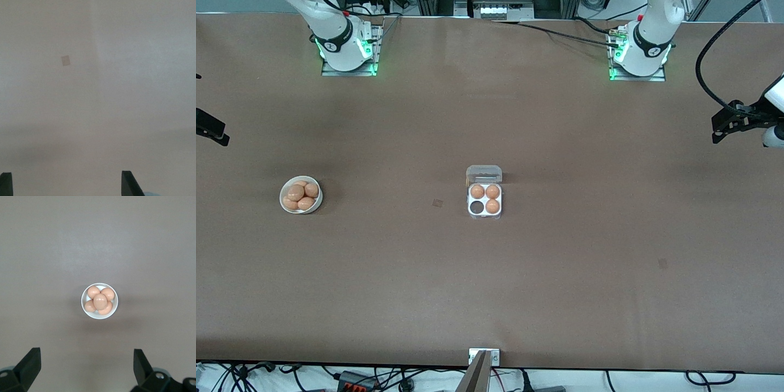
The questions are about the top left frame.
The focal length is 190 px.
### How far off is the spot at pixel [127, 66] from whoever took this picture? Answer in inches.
23.0 inches

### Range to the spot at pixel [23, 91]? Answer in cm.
56.2 centimetres

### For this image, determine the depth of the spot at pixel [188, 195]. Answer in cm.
62.2 centimetres

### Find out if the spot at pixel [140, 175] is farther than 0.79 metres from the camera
No

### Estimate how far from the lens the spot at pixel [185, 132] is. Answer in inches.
24.0 inches

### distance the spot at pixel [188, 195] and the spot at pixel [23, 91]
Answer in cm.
63.3 centimetres

